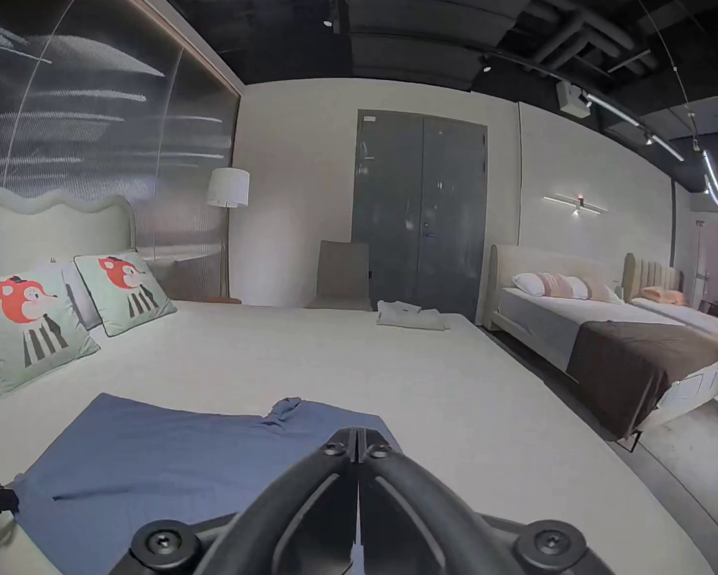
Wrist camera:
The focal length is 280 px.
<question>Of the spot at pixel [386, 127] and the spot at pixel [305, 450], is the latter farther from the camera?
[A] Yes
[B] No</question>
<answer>[B] No</answer>
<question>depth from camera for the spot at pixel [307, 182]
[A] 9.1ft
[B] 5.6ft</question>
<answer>[A] 9.1ft</answer>
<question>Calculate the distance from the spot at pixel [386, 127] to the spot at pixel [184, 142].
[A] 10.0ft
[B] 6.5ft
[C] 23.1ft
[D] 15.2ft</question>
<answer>[B] 6.5ft</answer>
